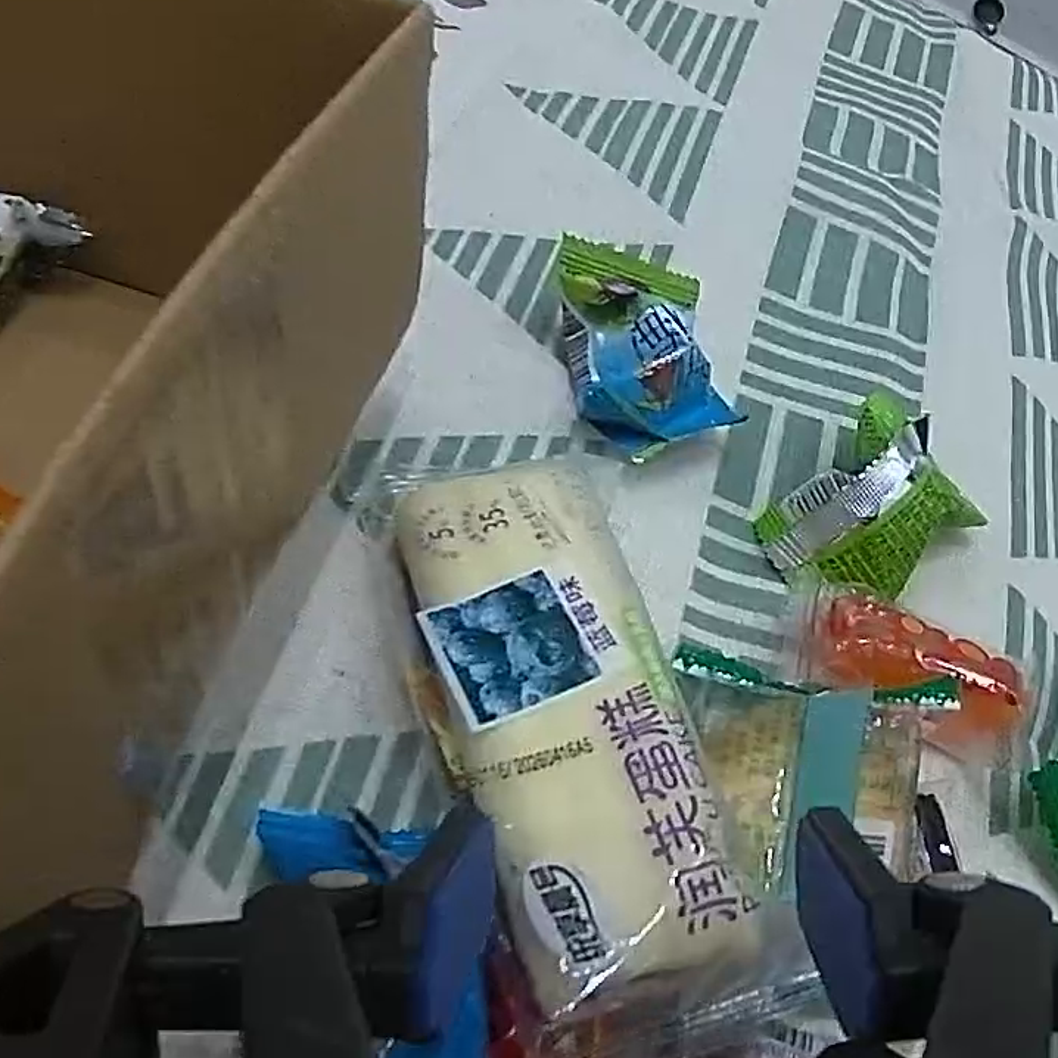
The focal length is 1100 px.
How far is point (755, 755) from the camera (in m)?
0.215
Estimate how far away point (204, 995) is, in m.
0.086
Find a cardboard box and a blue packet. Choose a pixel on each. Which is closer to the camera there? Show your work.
Cardboard box: pixel (233, 114), depth ≈ 19.3 cm
Blue packet: pixel (634, 360), depth ≈ 26.2 cm
Depths: 19.3 < 26.2
Closer: cardboard box
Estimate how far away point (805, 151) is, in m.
0.356
